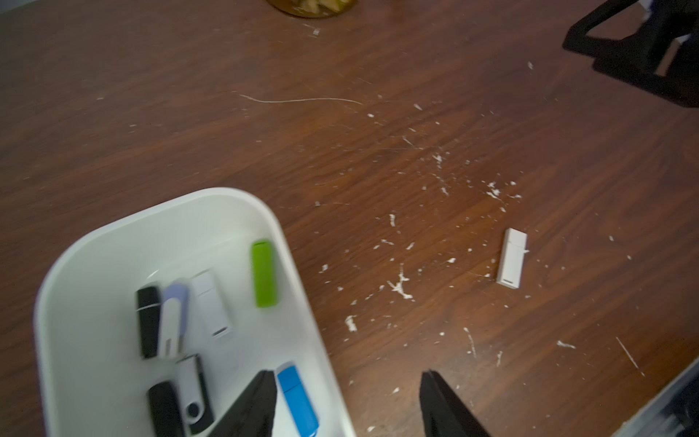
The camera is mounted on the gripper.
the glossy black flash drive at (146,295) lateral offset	0.18 metres to the left
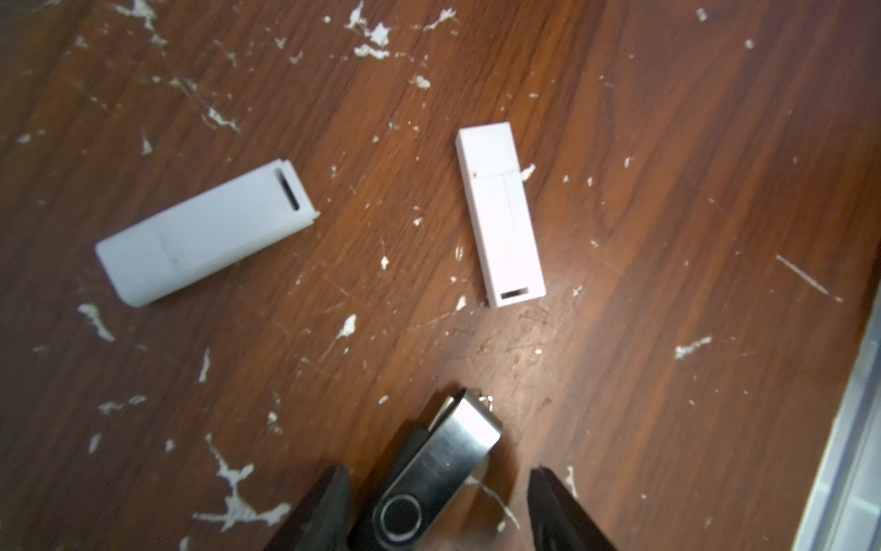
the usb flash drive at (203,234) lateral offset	0.07 metres to the left
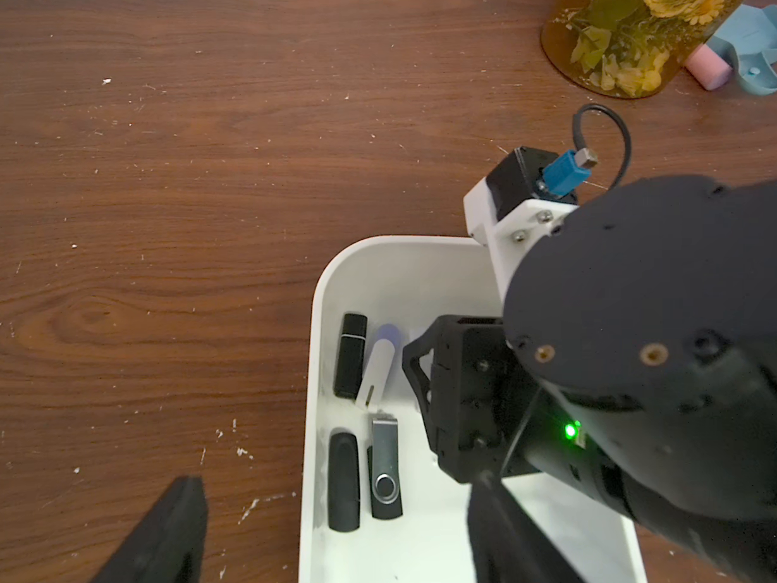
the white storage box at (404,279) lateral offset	0.05 metres to the right
